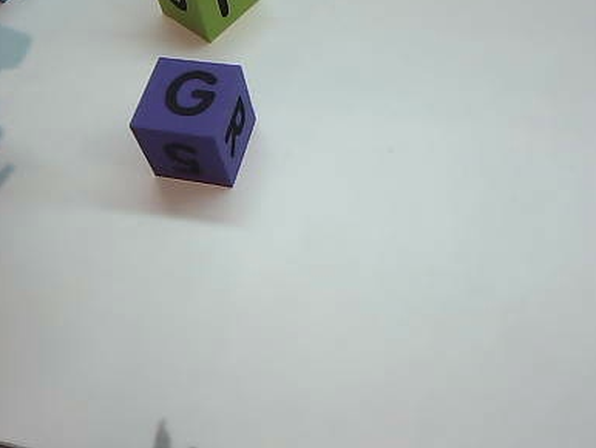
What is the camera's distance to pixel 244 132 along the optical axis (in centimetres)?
41.0

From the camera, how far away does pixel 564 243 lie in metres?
0.369

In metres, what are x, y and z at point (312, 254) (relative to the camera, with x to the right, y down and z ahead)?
(0.008, 0.016, 0.382)

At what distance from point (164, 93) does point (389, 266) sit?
155 mm

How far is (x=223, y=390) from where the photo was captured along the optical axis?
0.351 metres

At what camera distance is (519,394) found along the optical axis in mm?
336

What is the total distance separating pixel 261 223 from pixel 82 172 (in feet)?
0.400

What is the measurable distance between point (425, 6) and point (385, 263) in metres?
0.185

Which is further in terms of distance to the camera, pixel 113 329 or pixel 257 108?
pixel 257 108

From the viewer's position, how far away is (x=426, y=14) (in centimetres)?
45.4

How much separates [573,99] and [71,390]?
318 mm

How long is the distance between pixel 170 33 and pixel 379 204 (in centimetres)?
19.8

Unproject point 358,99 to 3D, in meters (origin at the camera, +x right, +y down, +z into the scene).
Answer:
(0.037, -0.076, 0.428)

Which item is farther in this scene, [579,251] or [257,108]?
[257,108]

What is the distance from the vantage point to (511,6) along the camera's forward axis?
44.8 centimetres

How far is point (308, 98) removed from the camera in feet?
1.423

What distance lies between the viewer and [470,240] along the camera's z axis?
0.375 metres

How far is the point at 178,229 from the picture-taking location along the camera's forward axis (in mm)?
399

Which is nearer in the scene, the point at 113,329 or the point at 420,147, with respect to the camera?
the point at 113,329

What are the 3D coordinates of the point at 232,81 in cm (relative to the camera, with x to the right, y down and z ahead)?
(-3.6, -7.9, 38.2)

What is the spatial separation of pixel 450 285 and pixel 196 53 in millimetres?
228

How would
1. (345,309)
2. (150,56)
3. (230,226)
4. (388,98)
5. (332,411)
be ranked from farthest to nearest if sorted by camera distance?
(150,56) → (388,98) → (230,226) → (345,309) → (332,411)

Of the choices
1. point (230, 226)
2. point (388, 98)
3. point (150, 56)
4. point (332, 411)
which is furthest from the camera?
point (150, 56)
